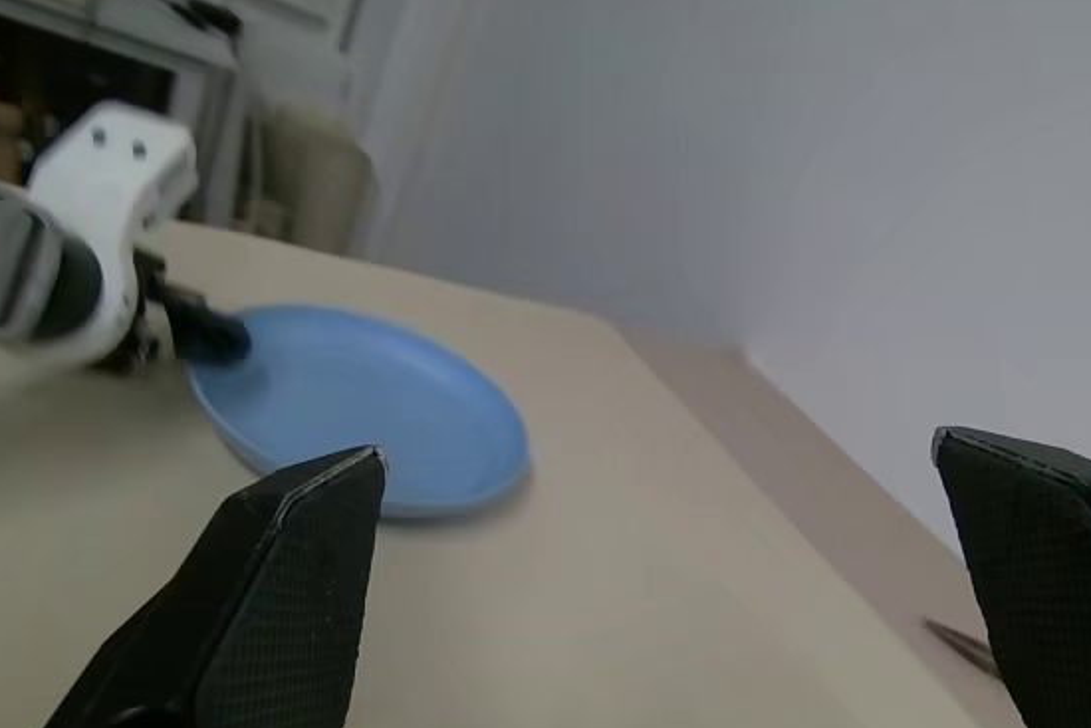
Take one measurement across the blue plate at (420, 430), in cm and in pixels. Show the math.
Physical size ≈ 17.2 cm
Opposite edges: (235, 366), (527, 468)
Size in the image = √((527 - 235)² + (468 - 366)²) = 309 px
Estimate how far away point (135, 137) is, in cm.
34.1
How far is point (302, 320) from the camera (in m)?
0.495
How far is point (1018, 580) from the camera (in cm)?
8.4
